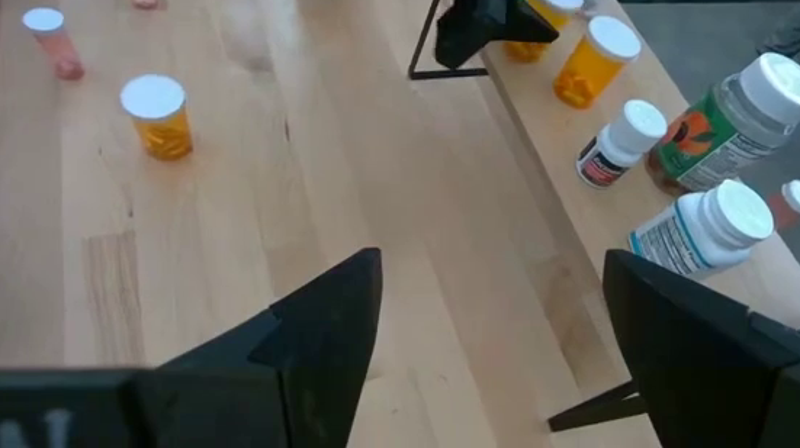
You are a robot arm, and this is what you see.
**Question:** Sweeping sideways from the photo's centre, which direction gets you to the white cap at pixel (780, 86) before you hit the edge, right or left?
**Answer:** right

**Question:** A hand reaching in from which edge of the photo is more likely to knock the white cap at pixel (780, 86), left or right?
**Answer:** right

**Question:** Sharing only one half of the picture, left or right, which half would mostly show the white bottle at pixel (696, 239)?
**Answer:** right

